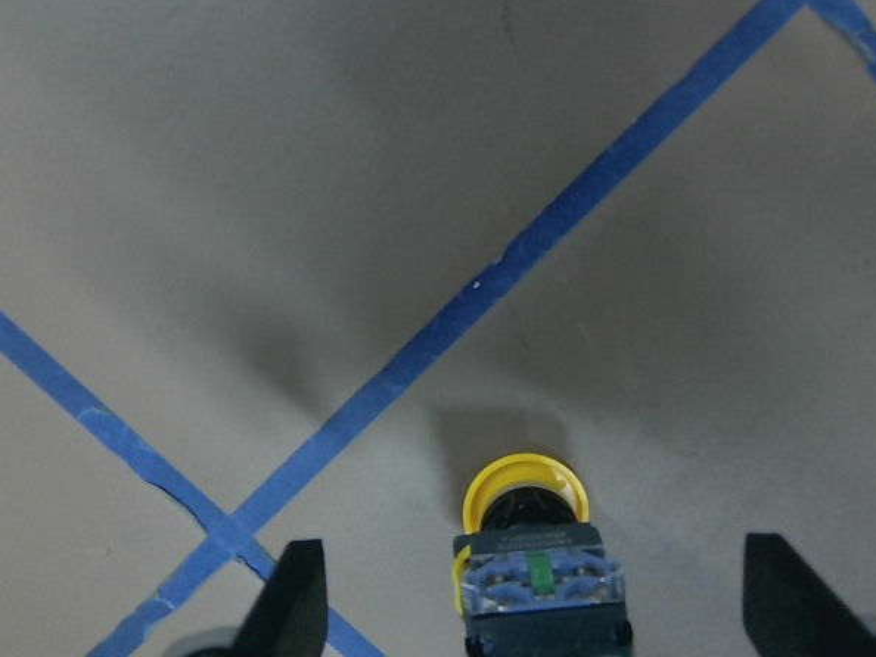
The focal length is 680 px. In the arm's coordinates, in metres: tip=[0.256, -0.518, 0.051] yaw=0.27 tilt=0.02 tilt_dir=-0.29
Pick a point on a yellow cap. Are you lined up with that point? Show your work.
Yellow cap: at (512, 472)
Spot straight below the gripper: (529, 551)
Gap right in the picture ≈ -0.001 m
Gap up in the picture ≈ 0.001 m
Picture right, in the arm's axes = (cos(yaw), sin(yaw)) = (cos(0.27), sin(0.27)) = (0.964, 0.267)
Picture up, in the arm's axes = (-sin(yaw), cos(yaw)) = (-0.267, 0.964)
Move = gap right × picture right + gap up × picture up = -0.001 × (0.964, 0.267) + 0.001 × (-0.267, 0.964) = (-0.001, 0.001) m
Goal = tip + move = (0.256, -0.518) + (-0.001, 0.001) = (0.255, -0.517) m
Distance to move = √((-0.001)² + 0.001²) = 0.001 m
Lined up (within 0.02 m)? 0.001 < 0.02, so yes
